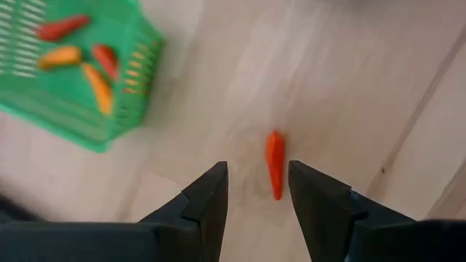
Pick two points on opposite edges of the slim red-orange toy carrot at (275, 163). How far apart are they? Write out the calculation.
Real size ≈ 5.9 cm
Edge pixels: (275, 131), (275, 199)
Size in the image = 199 - 131 = 68 px
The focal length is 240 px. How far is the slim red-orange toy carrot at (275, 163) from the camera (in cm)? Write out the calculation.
Distance = focal length · real size / size in the image = 240 · 5.9 / 68 = 20.8 cm
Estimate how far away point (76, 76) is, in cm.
23.6
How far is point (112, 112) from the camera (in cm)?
16.8
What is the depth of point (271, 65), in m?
0.194
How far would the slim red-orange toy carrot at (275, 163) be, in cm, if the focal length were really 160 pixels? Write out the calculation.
Distance = focal length · real size / size in the image = 160 · 5.9 / 68 = 13.9 cm
